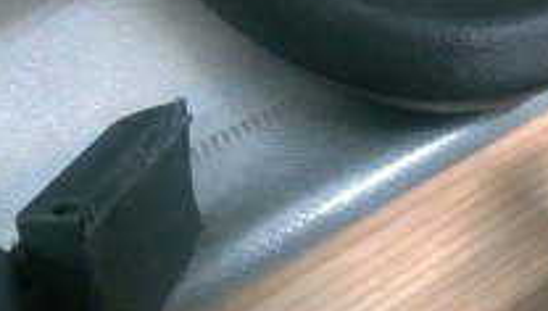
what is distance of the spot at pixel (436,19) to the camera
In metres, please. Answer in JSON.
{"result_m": 0.086}
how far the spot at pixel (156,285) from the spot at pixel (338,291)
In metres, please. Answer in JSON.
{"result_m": 0.036}
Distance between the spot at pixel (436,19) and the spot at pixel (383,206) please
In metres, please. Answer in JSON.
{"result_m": 0.038}
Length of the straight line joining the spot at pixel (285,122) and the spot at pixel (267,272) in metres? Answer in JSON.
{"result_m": 0.030}
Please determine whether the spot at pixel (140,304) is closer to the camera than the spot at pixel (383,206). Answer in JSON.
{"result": true}
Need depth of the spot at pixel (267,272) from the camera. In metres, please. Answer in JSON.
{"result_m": 0.105}
